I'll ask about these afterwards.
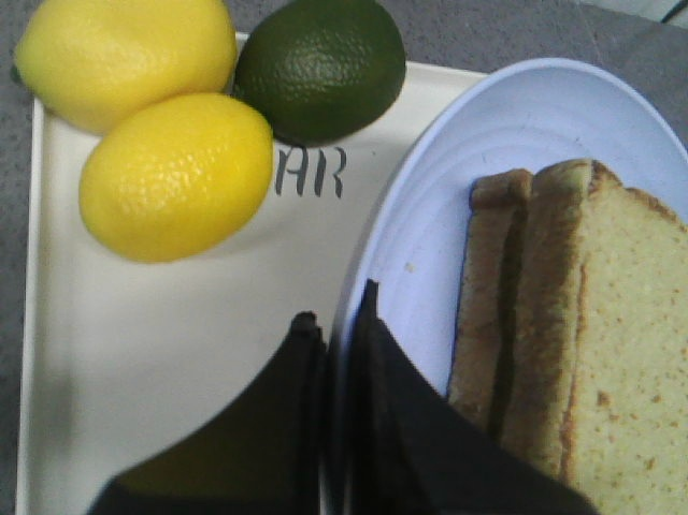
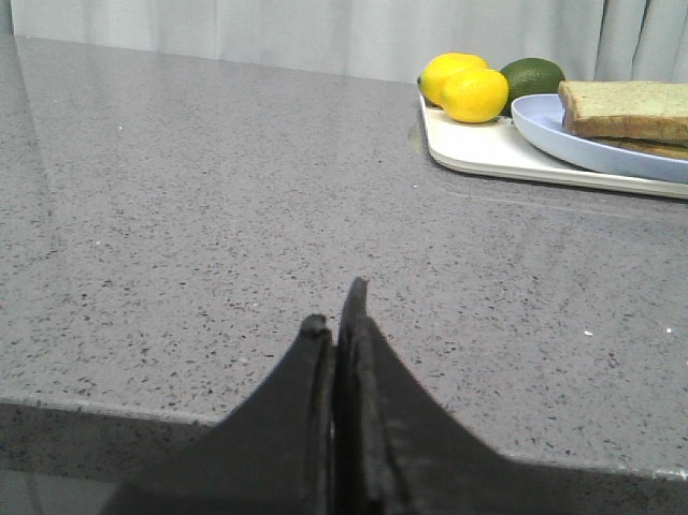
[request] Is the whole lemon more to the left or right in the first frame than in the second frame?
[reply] left
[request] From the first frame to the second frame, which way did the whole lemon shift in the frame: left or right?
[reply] right
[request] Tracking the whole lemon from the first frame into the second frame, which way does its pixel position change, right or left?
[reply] right
